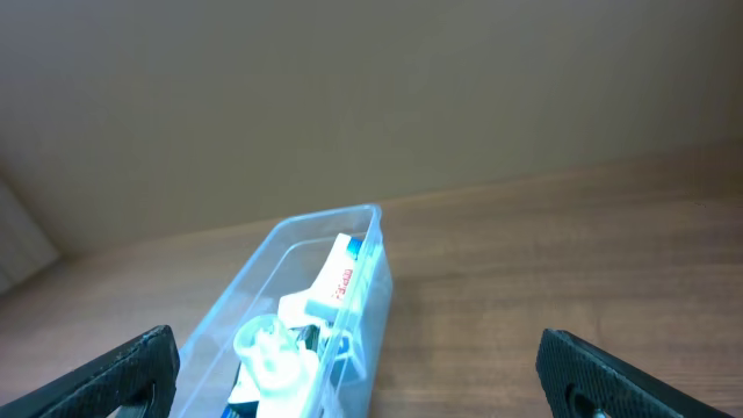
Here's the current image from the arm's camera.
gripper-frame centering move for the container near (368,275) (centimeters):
left by 0.1; down by 13.9
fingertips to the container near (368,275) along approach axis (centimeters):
23.1
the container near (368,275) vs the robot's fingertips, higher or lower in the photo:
higher
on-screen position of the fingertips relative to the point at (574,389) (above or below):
above
